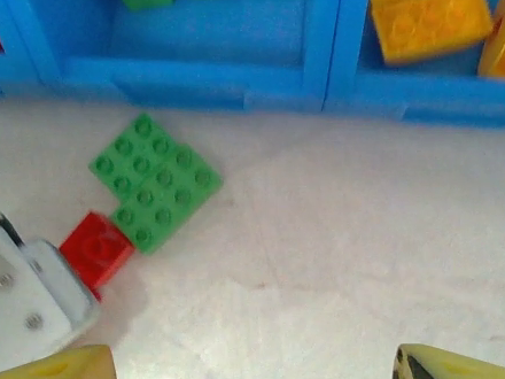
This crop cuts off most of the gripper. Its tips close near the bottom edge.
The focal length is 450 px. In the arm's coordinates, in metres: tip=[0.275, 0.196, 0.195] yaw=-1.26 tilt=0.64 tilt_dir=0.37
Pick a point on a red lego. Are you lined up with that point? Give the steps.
Red lego: pixel (96, 248)
Where the gripper would land if lowered vertically: (266, 310)
Offset right in the picture ≈ -0.097 m
Offset up in the picture ≈ 0.036 m
Picture right, in the arm's axes = (cos(yaw), sin(yaw)) = (cos(-1.26), sin(-1.26)) = (0.306, -0.952)
Picture up, in the arm's axes = (-sin(yaw), cos(yaw)) = (0.952, 0.306)
Move = offset right × picture right + offset up × picture up = -0.097 × (0.306, -0.952) + 0.036 × (0.952, 0.306) = (0.005, 0.103) m
New position = tip + move = (0.275, 0.196) + (0.005, 0.103) = (0.280, 0.299) m
Length of the move = √(0.005² + 0.103²) = 0.103 m
Lined up (within 0.02 m)? 0.103 ≥ 0.02, so no
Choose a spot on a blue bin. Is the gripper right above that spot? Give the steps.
Blue bin: pixel (326, 93)
Where the gripper would land if lowered vertically: (266, 310)
Offset right in the picture ≈ 0.034 m
Offset up in the picture ≈ 0.110 m
Picture right, in the arm's axes = (cos(yaw), sin(yaw)) = (cos(-1.26), sin(-1.26)) = (0.306, -0.952)
Picture up, in the arm's axes = (-sin(yaw), cos(yaw)) = (0.952, 0.306)
Move = offset right × picture right + offset up × picture up = 0.034 × (0.306, -0.952) + 0.110 × (0.952, 0.306) = (0.115, 0.001) m
New position = tip + move = (0.275, 0.196) + (0.115, 0.001) = (0.390, 0.197) m
Length of the move = √(0.115² + 0.001²) = 0.115 m
Lined up (within 0.02 m)? 0.115 ≥ 0.02, so no
